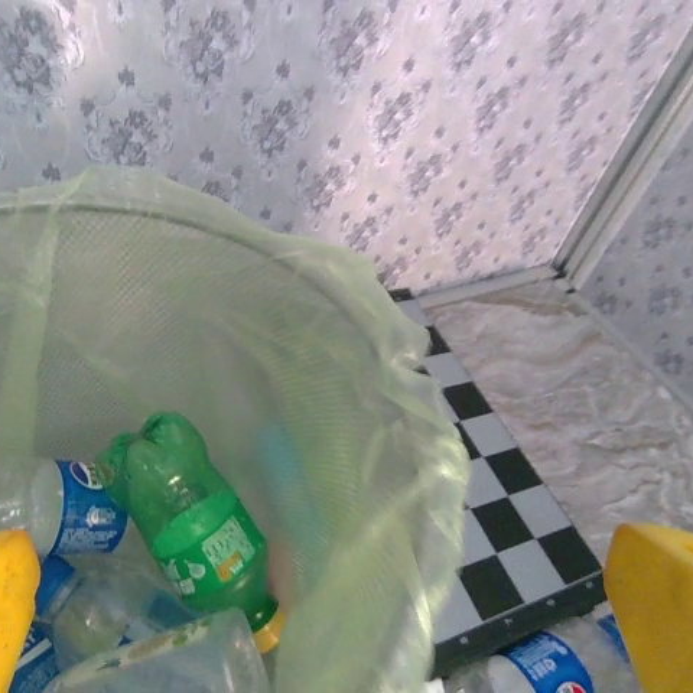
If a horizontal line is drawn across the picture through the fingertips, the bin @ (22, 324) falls above it.
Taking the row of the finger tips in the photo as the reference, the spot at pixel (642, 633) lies below it.
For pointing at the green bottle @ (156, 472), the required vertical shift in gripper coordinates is down.
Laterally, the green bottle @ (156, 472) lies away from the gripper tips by 9.0 cm left.
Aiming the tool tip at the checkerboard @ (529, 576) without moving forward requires 16.4 cm right and 27.3 cm down.
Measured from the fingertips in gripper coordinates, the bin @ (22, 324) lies 14.8 cm left, 4.0 cm down and 19.0 cm forward.
